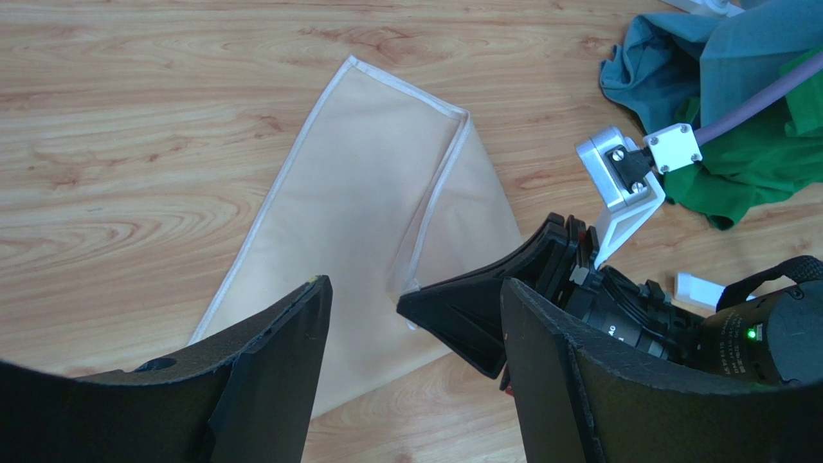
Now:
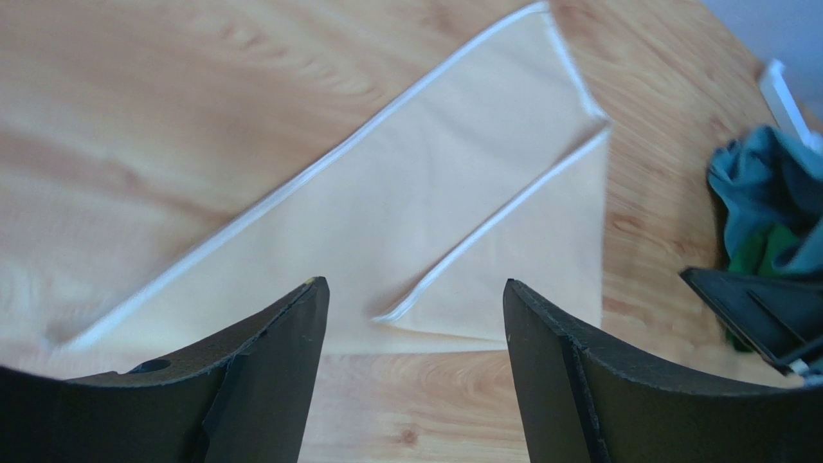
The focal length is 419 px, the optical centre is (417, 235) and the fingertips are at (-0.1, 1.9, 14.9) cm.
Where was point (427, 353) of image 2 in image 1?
[389, 382]
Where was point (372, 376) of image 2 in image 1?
[345, 425]
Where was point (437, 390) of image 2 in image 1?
[412, 409]
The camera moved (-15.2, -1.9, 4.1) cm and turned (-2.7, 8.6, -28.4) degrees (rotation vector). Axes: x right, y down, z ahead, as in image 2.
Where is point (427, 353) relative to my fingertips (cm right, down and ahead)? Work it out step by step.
Same point in image 1: (389, 382)
Lens distortion: small
Without the rotation = (389, 382) rotated by (2.7, -8.6, 28.4) degrees = (264, 319)
Parallax in x = 264 − 427 = -163 px
Pixels from centre = 264 − 417 = -153 px
Depth = (focal length × move right − pixels from centre × move ahead) ÷ parallax = (419 × (-15.2) − (-153) × 4.1) ÷ (-163) = (-6368.8 − (-627.3)) ÷ (-163) = -5741.5 ÷ (-163) = 35.2 cm
Right of the camera = (x − centre x) × depth ÷ focal length = (427 − 417) × 35.2 ÷ 419 = 0.8 cm
Down from the camera = (y − centre y) × depth ÷ focal length = (353 − 235) × 35.2 ÷ 419 = 9.9 cm
From the fingertips = (right, down, depth) − fingertips = (0.8, 9.9, 35.2) − (-0.1, 1.9, 14.9) = (0.9, 8.0, 20.3) cm
Between the fingers? no
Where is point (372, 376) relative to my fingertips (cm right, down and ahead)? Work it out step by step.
Same point in image 1: (345, 425)
Lens distortion: small
Without the rotation = (345, 425) rotated by (2.7, -8.6, 28.4) degrees = (201, 338)
Parallax in x = 201 − 372 = -171 px
Pixels from centre = 201 − 417 = -216 px
Depth = (focal length × move right − pixels from centre × move ahead) ÷ parallax = (419 × (-15.2) − (-216) × 4.1) ÷ (-171) = (-6368.8 − (-885.6)) ÷ (-171) = -5483.2 ÷ (-171) = 32.1 cm
Right of the camera = (x − centre x) × depth ÷ focal length = (372 − 417) × 32.1 ÷ 419 = -3.4 cm
Down from the camera = (y − centre y) × depth ÷ focal length = (376 − 235) × 32.1 ÷ 419 = 10.8 cm
From the fingertips = (right, down, depth) − fingertips = (-3.4, 10.8, 32.1) − (-0.1, 1.9, 14.9) = (-3.3, 8.9, 17.2) cm
Between the fingers? no
